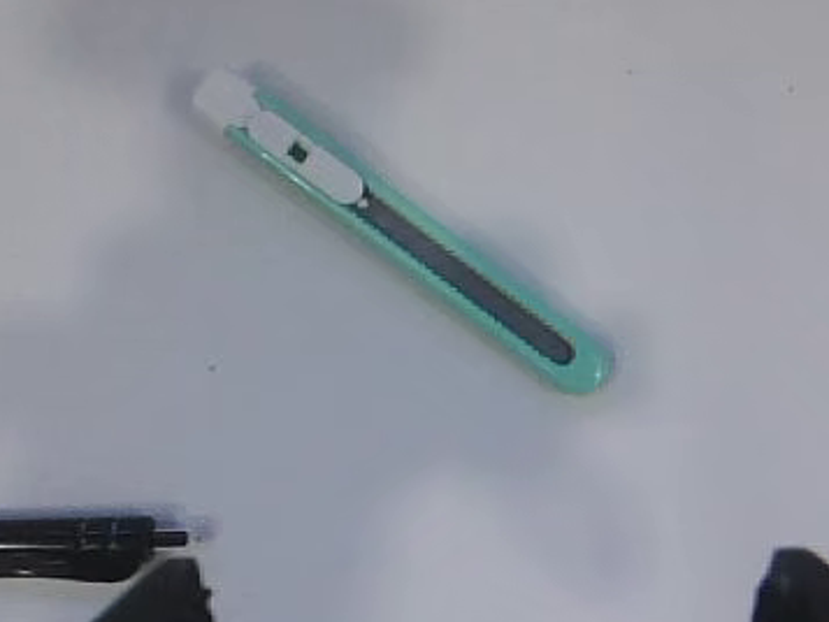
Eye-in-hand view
To grasp the green utility knife at (465,277), the gripper must open about 1.6 centimeters.
From one end to the other, the green utility knife at (465,277) is roughly 12.7 centimeters.
